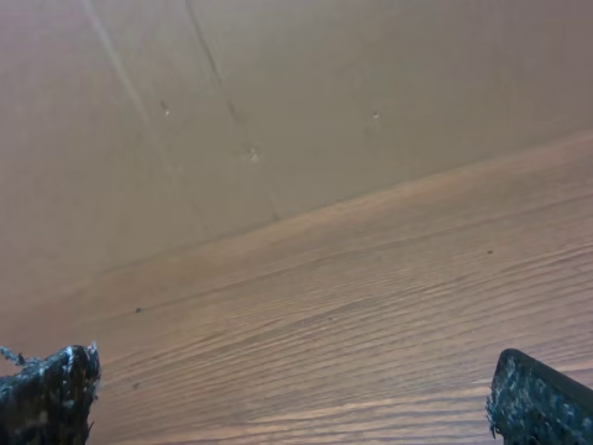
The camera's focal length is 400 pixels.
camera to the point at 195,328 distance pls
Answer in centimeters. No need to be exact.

47 cm

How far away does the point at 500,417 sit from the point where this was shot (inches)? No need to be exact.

4 in

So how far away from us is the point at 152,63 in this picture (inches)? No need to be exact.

23 in

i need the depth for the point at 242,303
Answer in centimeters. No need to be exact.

48 cm

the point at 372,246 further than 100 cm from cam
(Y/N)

N

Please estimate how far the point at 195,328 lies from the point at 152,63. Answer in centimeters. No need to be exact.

38 cm

